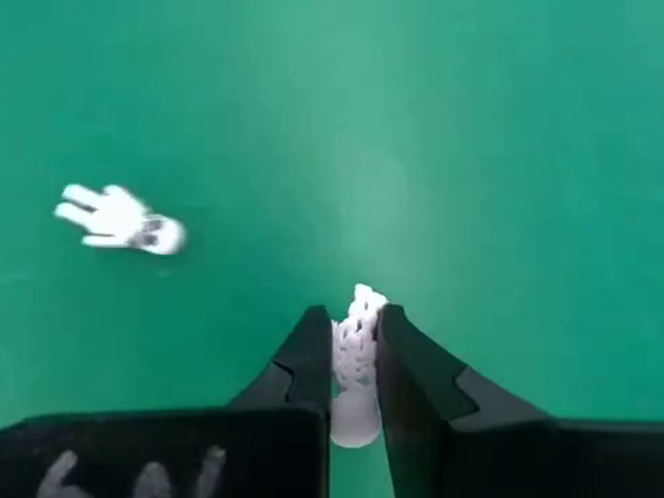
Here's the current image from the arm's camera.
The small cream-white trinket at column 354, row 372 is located 1.3 centimeters from the end effector's fingertips.
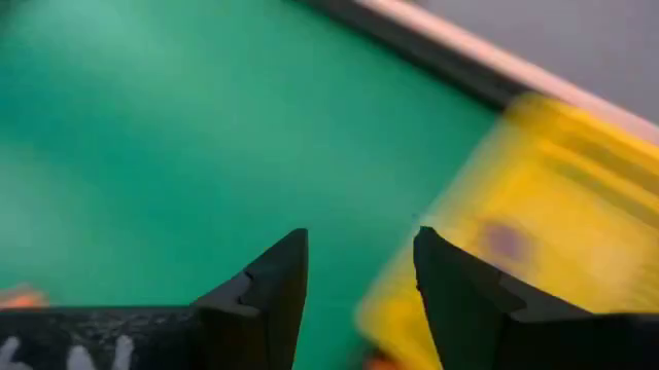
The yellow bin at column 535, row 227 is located 15.2 centimeters from the end effector's fingertips.
